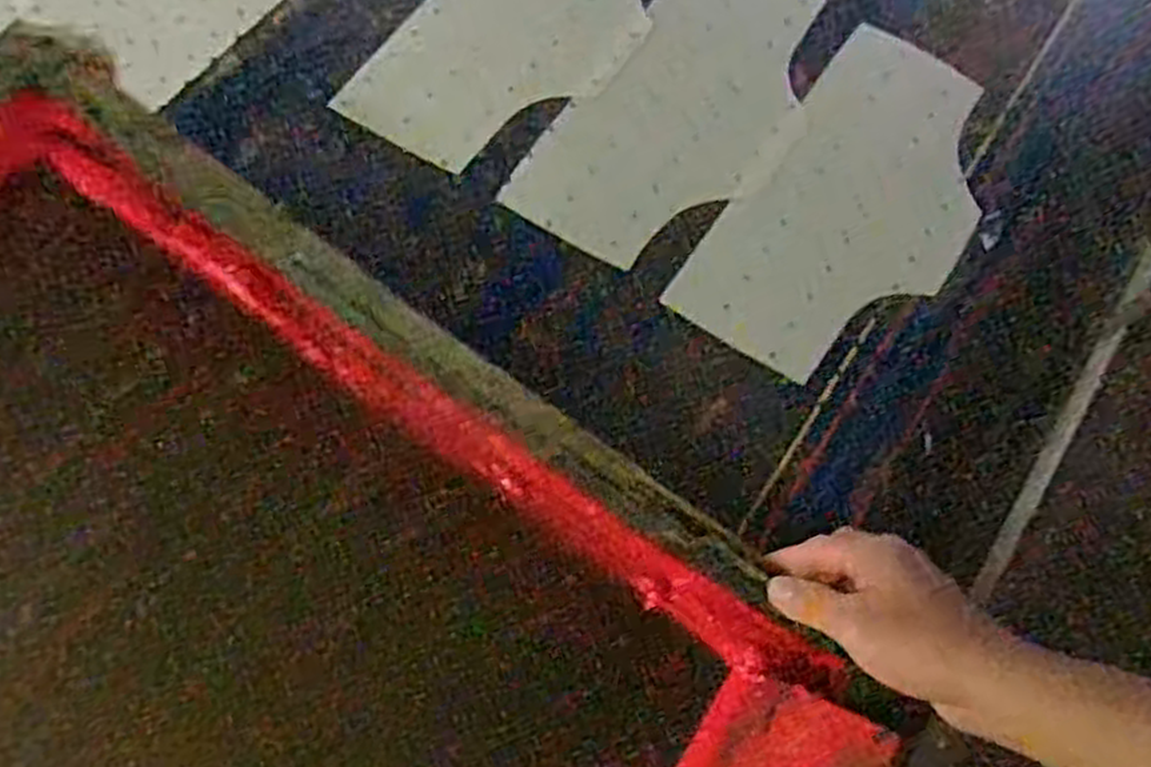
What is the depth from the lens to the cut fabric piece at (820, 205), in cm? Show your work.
Edge pixels: (958, 72), (752, 360)
Real size parallel to the image plane ≈ 27.0 cm
Size in pixels = √((958 − 752)² + (360 − 72)²) = 354 px
Focal length ≈ 920 px
Distance from the camera = focal length × real size / size in pixels = 920 × 27.0 / 354 = 70.2 cm
